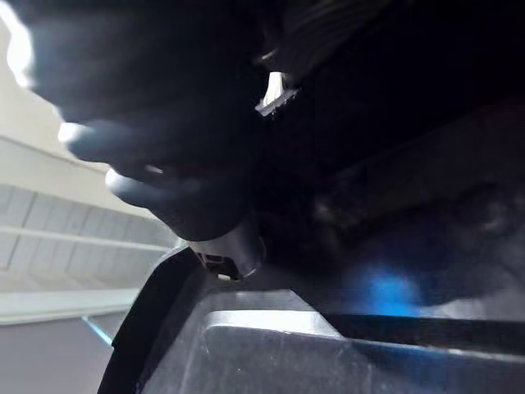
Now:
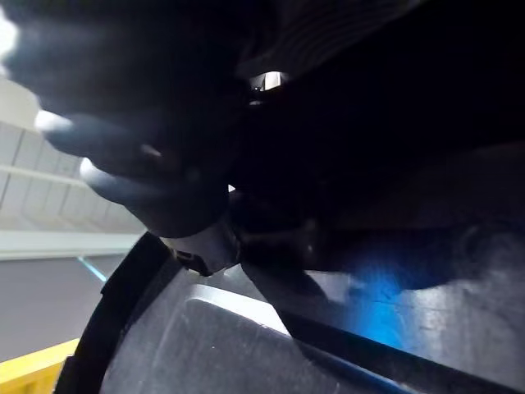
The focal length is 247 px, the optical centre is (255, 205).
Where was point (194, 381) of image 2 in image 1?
out of view
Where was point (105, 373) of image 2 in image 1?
out of view
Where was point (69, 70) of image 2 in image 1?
on the gripper
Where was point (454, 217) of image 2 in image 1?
moved
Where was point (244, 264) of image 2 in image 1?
on the gripper
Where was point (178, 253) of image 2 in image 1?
on the gripper
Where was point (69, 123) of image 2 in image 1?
on the gripper
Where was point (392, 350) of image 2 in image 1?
on the gripper
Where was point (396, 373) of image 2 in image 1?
on the gripper
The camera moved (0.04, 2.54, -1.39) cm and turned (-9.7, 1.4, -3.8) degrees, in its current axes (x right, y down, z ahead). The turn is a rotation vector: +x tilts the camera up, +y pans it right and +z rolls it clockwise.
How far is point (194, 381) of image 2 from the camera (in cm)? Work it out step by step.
Match in image 1: out of view, so can't triangulate
Depth by eye ≈ 11.5 cm
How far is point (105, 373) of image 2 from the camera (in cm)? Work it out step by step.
Match in image 1: out of view, so can't triangulate
Depth by eye ≈ 16.3 cm
